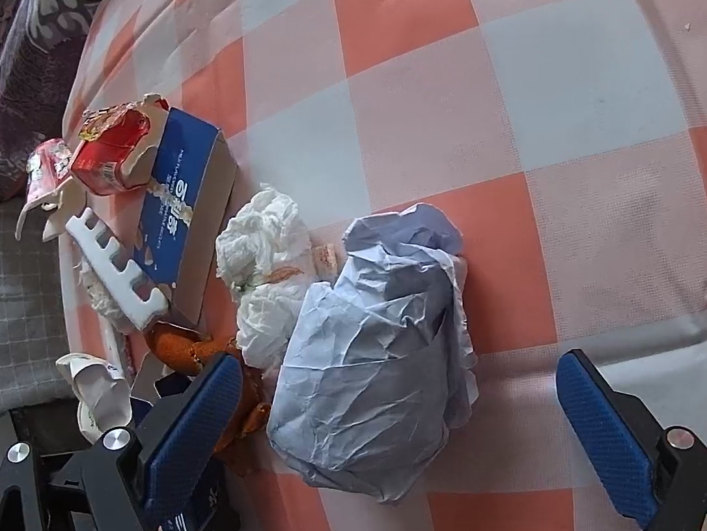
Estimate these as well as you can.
- Measuring each object's horizontal distance from the right edge of the image, which is closer, the crumpled grey-blue paper wad at 382,362 or the white tissue ball at 265,264?
= the crumpled grey-blue paper wad
- Would the left-right distance between the crumpled grey-blue paper wad at 382,362 and the white tissue ball at 265,264 start shrinking if the crumpled grey-blue paper wad at 382,362 rolled toward the right of the picture?
= no
